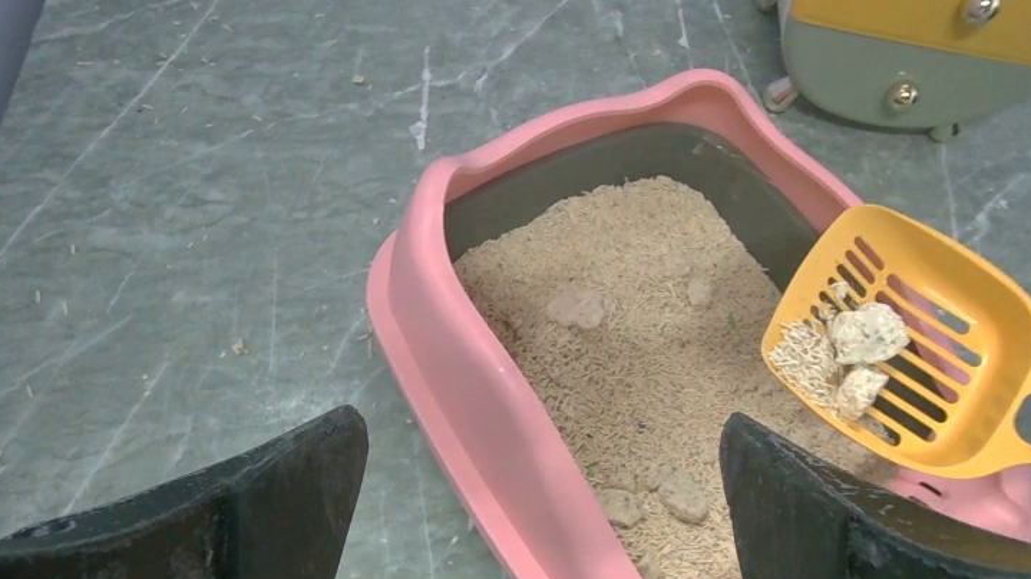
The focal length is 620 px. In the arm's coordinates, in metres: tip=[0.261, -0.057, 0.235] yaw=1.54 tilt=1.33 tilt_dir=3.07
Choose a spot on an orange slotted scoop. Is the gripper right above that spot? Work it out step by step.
Orange slotted scoop: pixel (980, 380)
Going straight down, the gripper lands at: (497, 526)
Offset right in the image ≈ 0.208 m
Offset up in the image ≈ 0.059 m
Image right, in the arm's axes = (cos(yaw), sin(yaw)) = (cos(1.54), sin(1.54)) = (0.031, 1.000)
Image up, in the arm's axes = (-sin(yaw), cos(yaw)) = (-1.000, 0.031)
Move = offset right × image right + offset up × image up = 0.208 × (0.031, 1.000) + 0.059 × (-1.000, 0.031) = (-0.053, 0.210) m
Goal = tip + move = (0.261, -0.057) + (-0.053, 0.210) = (0.208, 0.153) m
Length of the move = √((-0.053)² + 0.210²) = 0.217 m
Lined up (within 0.02 m)? 0.217 ≥ 0.02, so no
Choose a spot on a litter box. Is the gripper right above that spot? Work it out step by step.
Litter box: pixel (687, 132)
Going straight down, the gripper lands at: (497, 526)
Offset right in the image ≈ 0.109 m
Offset up in the image ≈ 0.256 m
Image right, in the arm's axes = (cos(yaw), sin(yaw)) = (cos(1.54), sin(1.54)) = (0.031, 1.000)
Image up, in the arm's axes = (-sin(yaw), cos(yaw)) = (-1.000, 0.031)
Move = offset right × image right + offset up × image up = 0.109 × (0.031, 1.000) + 0.256 × (-1.000, 0.031) = (-0.253, 0.117) m
Goal = tip + move = (0.261, -0.057) + (-0.253, 0.117) = (0.008, 0.060) m
Length of the move = √((-0.253)² + 0.117²) = 0.279 m
Lined up (within 0.02 m)? 0.279 ≥ 0.02, so no
